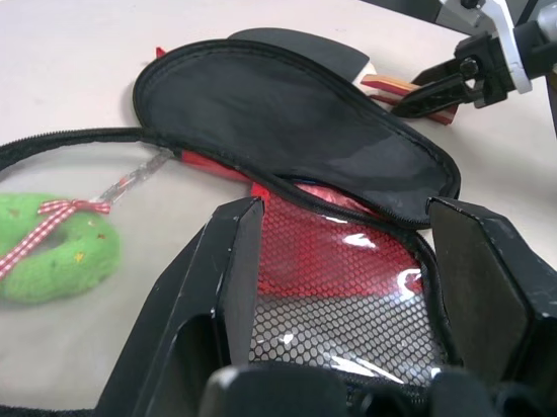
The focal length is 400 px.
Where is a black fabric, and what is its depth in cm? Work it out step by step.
Location: (254, 100)
Edges: (150, 64), (459, 180)
Size in pixels = √((459 − 150)² + (180 − 64)²) = 330 px
True size ≈ 27.4 cm
Depth = focal length × true size ÷ size in pixels = 400 × 27.4 ÷ 330 = 33.2 cm
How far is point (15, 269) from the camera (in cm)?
17.8
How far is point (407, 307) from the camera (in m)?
0.217
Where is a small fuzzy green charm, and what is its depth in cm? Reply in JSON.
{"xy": [83, 257], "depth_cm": 19.2}
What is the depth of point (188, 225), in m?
0.236
